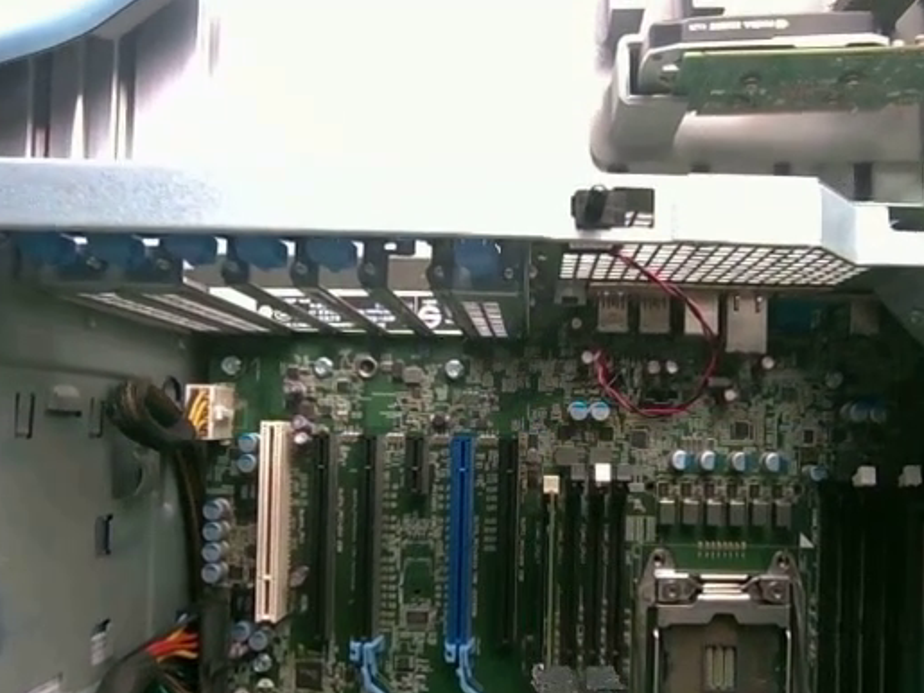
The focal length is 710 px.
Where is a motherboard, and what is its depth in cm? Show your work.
Position in the image: (442, 528)
Edge pixels: (205, 579), (818, 529)
Span in the image = sqrt((818 - 205)**2 + (579 - 529)**2) = 615 px
Real span ~ 27.4 cm
Distance from the camera = focal length * real span / span in the image = 710 * 27.4 / 615 = 31.6 cm
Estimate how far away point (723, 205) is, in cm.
17.0
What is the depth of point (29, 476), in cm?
21.9
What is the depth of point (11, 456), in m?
0.211
